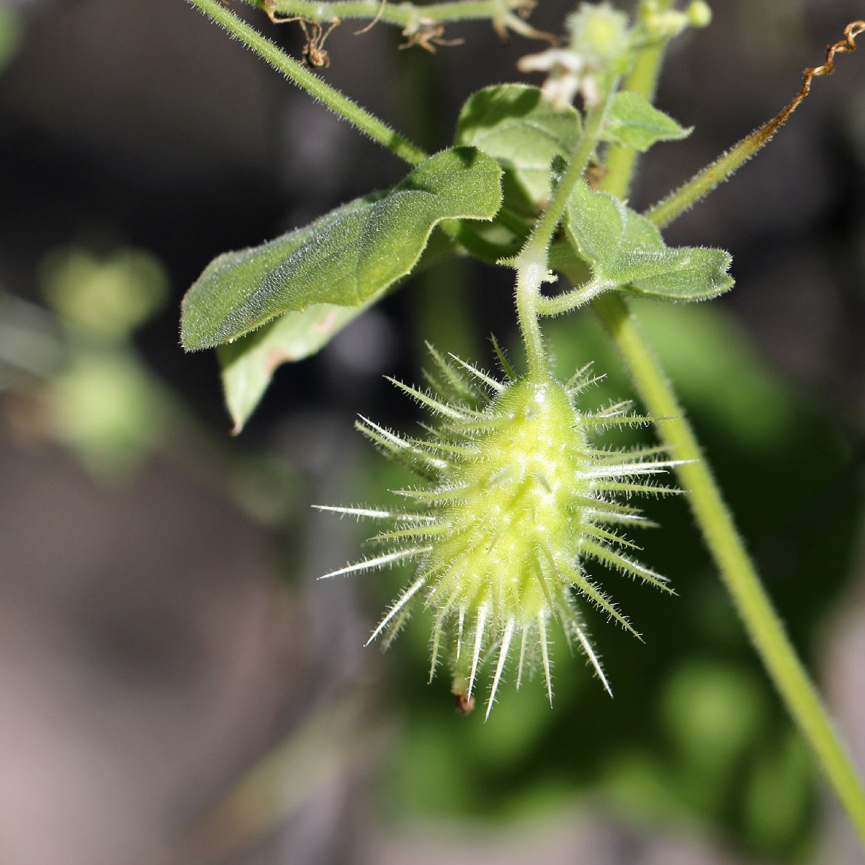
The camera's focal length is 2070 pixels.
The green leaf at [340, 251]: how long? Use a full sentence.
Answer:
The object referred to as the green leaf at [340, 251] is roughly 3.1 cm long.
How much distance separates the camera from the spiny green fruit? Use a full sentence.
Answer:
Relative to the camera, the spiny green fruit sits at a depth of 17.9 cm.
